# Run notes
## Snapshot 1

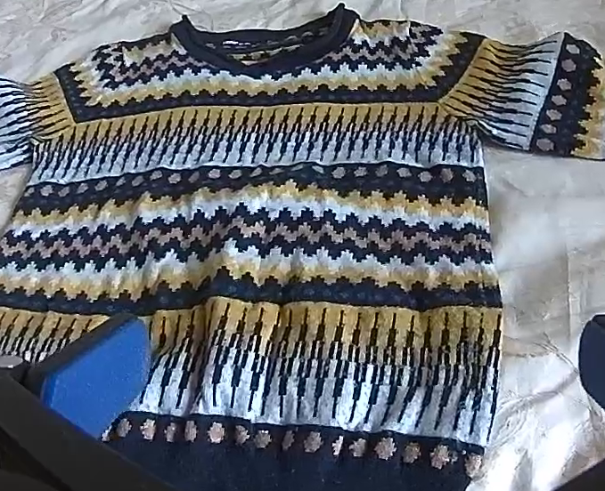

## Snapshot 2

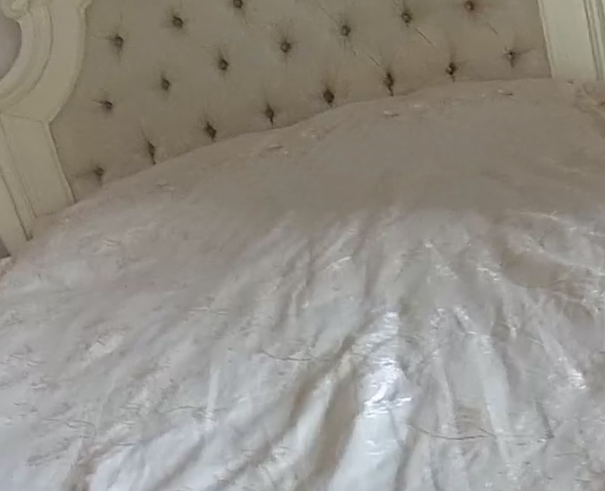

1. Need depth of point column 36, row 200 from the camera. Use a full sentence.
Point column 36, row 200 appears at a camera distance of 183.5cm.
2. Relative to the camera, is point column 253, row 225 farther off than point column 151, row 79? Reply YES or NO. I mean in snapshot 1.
NO
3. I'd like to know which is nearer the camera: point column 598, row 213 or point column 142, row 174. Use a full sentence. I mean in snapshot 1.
Between point column 598, row 213 and point column 142, row 174, the one closer to the camera is point column 598, row 213.
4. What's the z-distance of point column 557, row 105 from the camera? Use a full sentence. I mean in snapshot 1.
Seen from the camera, point column 557, row 105 lies at a depth of 54.0cm.
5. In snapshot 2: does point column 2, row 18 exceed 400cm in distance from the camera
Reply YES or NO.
NO
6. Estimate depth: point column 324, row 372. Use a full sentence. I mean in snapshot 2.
The camera depth at point column 324, row 372 is 73.1cm.
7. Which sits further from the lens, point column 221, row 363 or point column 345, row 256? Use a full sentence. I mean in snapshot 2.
Measured from the camera, the farther of point column 345, row 256 and point column 221, row 363 is point column 345, row 256.
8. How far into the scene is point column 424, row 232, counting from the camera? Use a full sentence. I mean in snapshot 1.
Point column 424, row 232 has a depth from the camera of 48.1cm.
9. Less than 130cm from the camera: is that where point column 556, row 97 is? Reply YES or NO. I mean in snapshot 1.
YES
